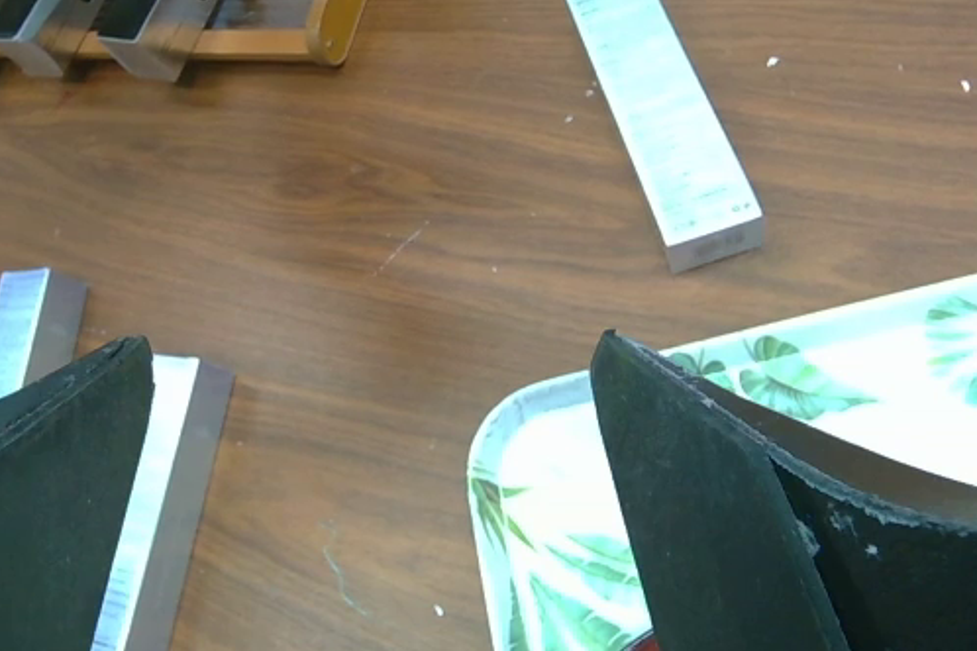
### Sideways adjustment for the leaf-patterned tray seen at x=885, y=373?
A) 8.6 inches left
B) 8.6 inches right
B)

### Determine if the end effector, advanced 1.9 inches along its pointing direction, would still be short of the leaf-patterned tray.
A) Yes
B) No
A)

